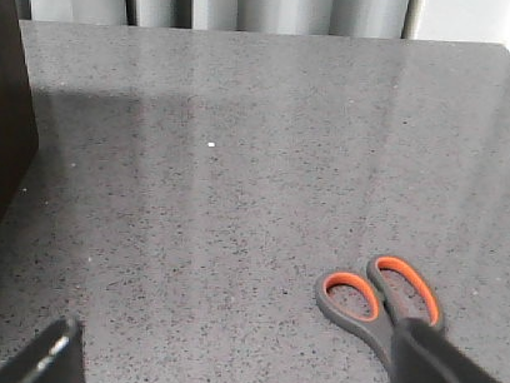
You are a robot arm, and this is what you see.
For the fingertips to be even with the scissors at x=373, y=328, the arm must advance 22.1 cm.
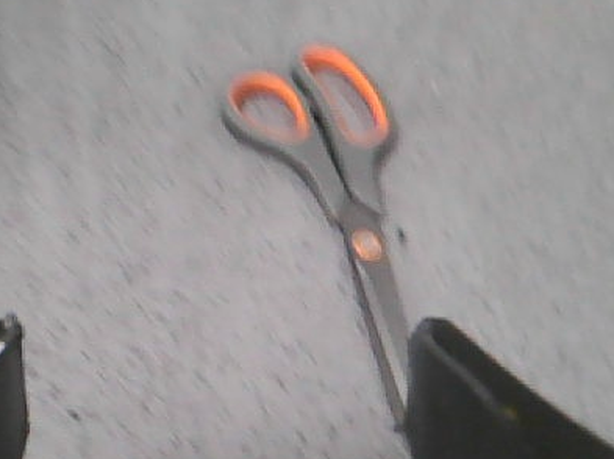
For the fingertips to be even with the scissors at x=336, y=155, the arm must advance 22.1 cm.
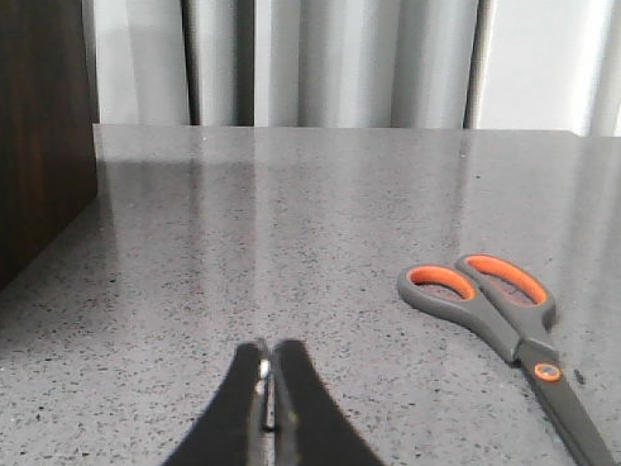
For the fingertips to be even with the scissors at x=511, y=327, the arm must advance 16.5 cm.
